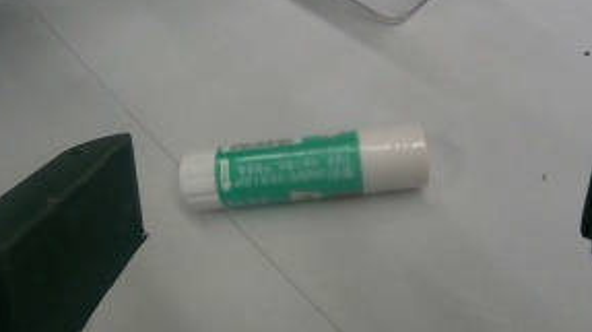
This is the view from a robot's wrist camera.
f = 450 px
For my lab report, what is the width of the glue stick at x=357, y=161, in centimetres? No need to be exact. Best guess: 2 centimetres.
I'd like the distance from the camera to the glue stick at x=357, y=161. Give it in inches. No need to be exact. Estimated at 7 inches.
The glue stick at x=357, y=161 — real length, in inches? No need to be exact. Roughly 4 inches.
